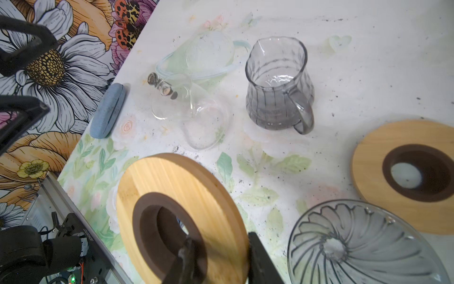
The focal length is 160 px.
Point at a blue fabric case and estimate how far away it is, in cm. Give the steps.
Pixel: (106, 114)
Edges: (95, 138), (120, 84)
Apparent size = √((120 − 95)² + (138 − 84)²) = 60 px
Actual size ≈ 15.6 cm
Depth = focal length × actual size ÷ apparent size = 160 × 15.6 ÷ 60 = 41.6 cm
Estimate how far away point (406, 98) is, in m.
0.22
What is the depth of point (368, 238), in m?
0.16
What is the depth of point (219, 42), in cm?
39.1
